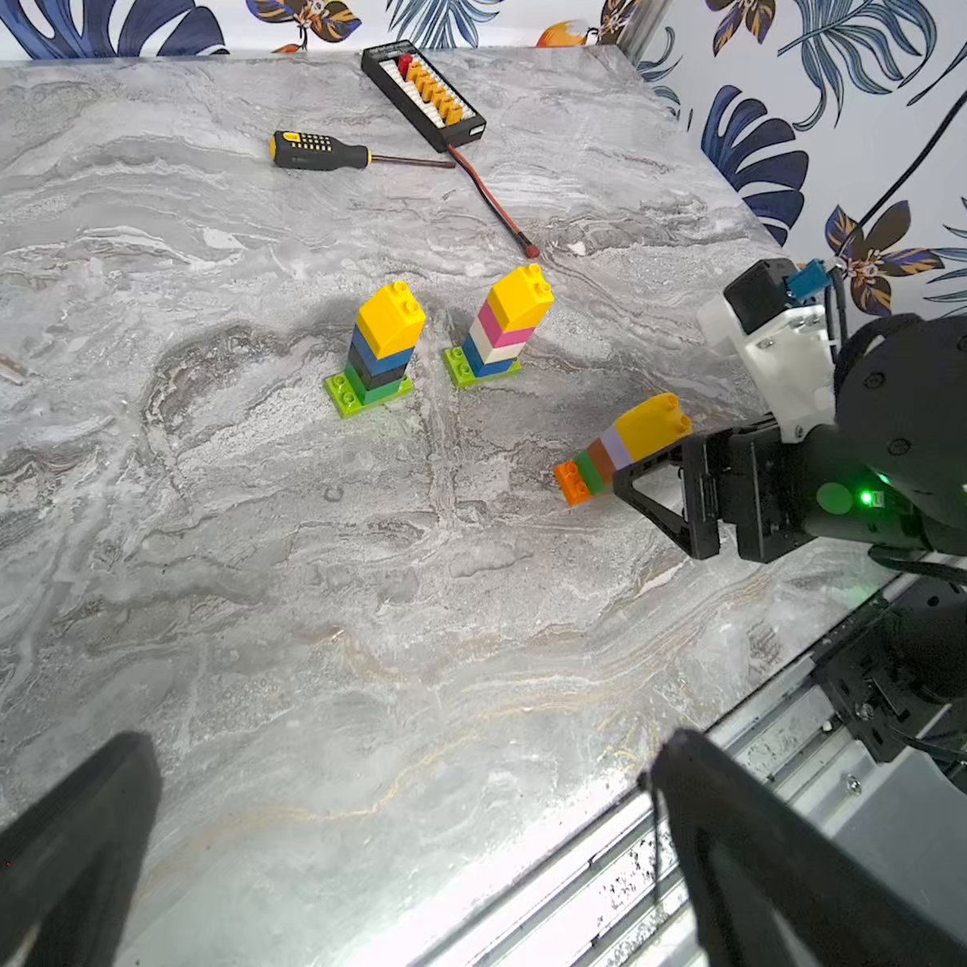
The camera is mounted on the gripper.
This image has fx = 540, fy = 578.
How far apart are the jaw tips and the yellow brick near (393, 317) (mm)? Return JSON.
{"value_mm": 290}
